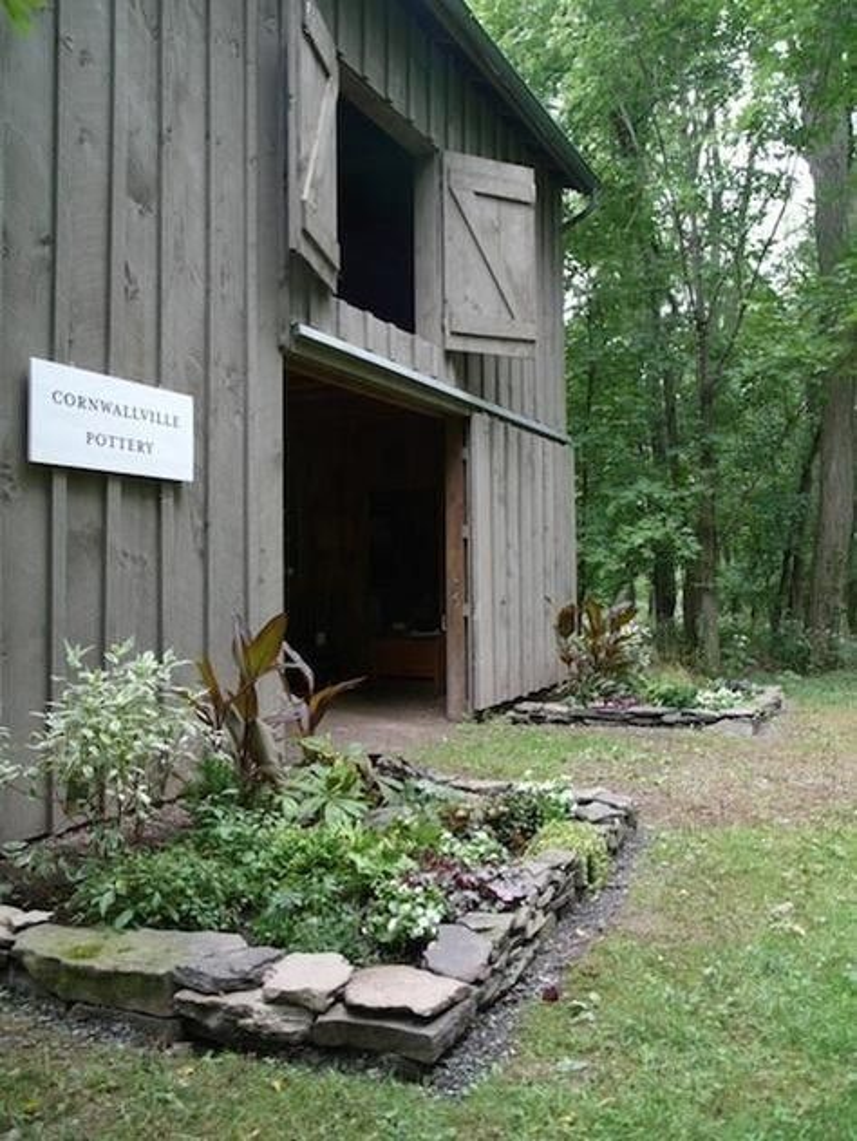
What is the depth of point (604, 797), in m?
4.23
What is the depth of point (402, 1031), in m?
2.24
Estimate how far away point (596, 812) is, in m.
4.03
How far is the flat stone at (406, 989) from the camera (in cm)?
231.8
